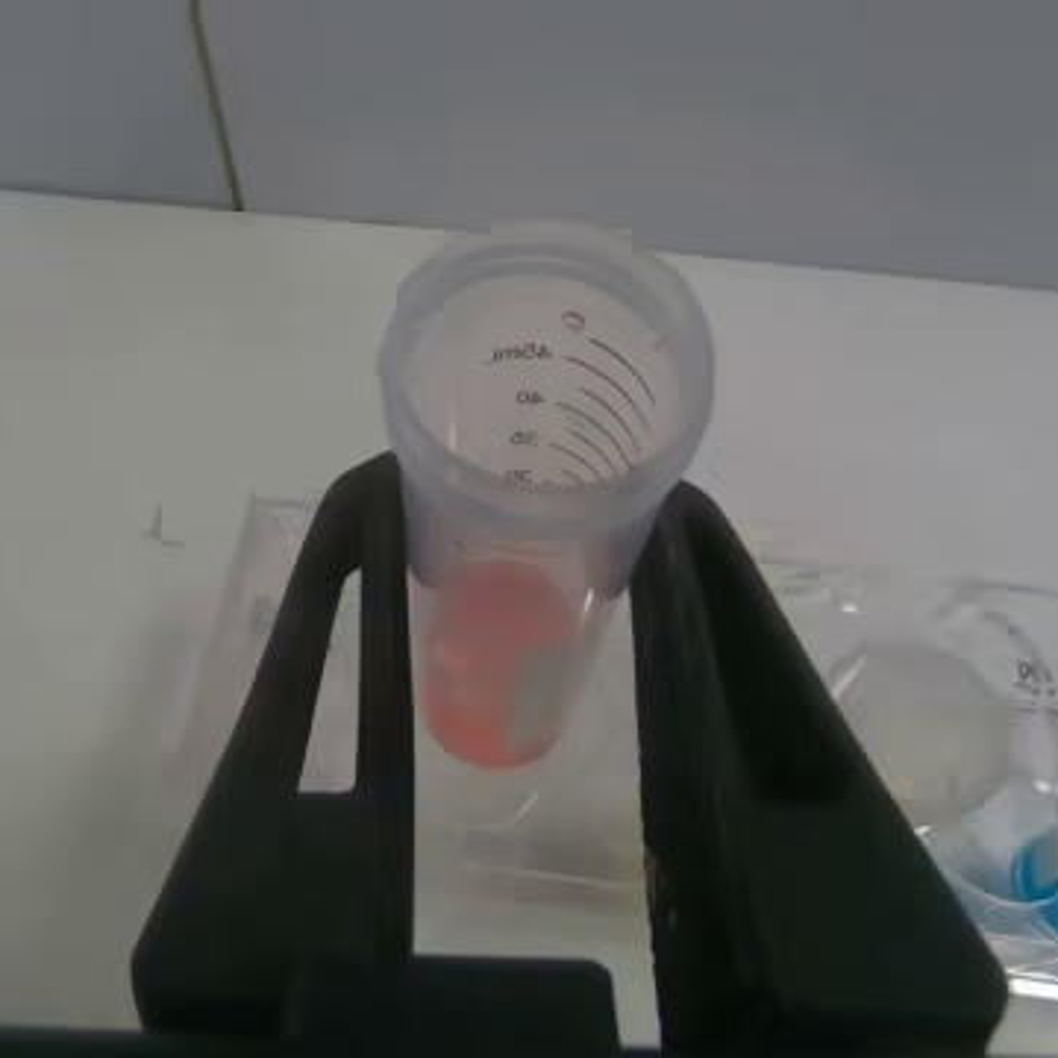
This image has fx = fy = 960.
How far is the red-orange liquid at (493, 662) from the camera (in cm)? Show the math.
Real size ≈ 1.8 cm
Opposite edges: (429, 648), (558, 677)
Apparent size = √((558 - 429)² + (677 - 648)²) = 132 px
Depth = focal length × real size / apparent size = 960 × 1.8 / 132 = 13.1 cm
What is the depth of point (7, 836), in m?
0.264
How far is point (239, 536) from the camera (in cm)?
31.4
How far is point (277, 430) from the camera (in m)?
0.336
